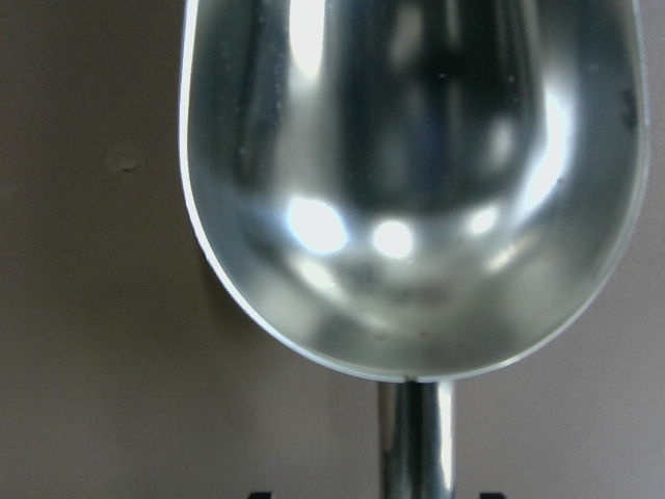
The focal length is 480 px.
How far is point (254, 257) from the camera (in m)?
0.120
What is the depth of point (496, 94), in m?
0.126
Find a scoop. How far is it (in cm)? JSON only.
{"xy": [414, 176], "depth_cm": 12.8}
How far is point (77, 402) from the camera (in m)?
0.149
